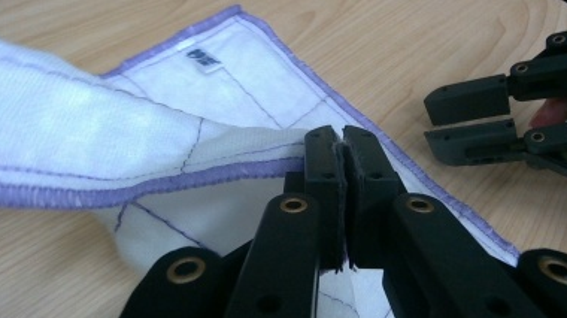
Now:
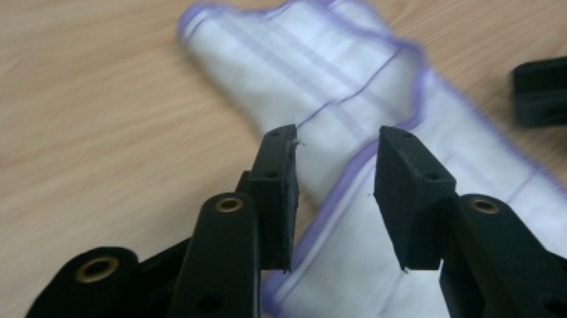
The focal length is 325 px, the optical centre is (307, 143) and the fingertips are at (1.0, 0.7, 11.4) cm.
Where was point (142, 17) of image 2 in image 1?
out of view
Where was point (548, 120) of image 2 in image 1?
[468, 160]
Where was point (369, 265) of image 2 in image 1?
out of view
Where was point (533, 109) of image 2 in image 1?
[450, 148]
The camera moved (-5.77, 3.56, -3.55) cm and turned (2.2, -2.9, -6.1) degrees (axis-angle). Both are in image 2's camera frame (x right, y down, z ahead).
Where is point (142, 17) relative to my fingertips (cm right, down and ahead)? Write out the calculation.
Match in image 1: out of view, so can't triangulate
Estimated depth ≈ 22.0 cm
Right of the camera ≈ -11.3 cm
Down from the camera ≈ -8.7 cm
Offset = (right, down, depth) - fingertips = (-11.3, -8.7, 22.0) - (1.0, 0.7, 11.4) = (-12.3, -9.4, 10.6) cm
Would closing now pinch that exact spot? no
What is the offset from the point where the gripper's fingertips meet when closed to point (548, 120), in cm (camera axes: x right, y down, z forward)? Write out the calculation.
Match in image 1: (468, 160)
Lens distortion: small
With the camera's turn undone = (468, 160) rotated by (-2.2, 2.9, 6.1) degrees = (486, 192)
Parallax in y = 192 - 120 = 72 px
Pixels from centre = 192 - 143 = 49 px
Depth = (focal length * move down - pixels from centre * move ahead) / parallax = (325 * 3.56 - 49 * (-3.55)) / 72 = (1157 - (-173.95)) / 72 = 1330.95 / 72 = 18.5 cm
Right of the camera ≈ 13.9 cm
Down from the camera ≈ -1.4 cm
Offset = (right, down, depth) - fingertips = (13.9, -1.4, 18.5) - (1.0, 0.7, 11.4) = (12.9, -2.1, 7.1) cm
Would closing now pinch that exact spot? no
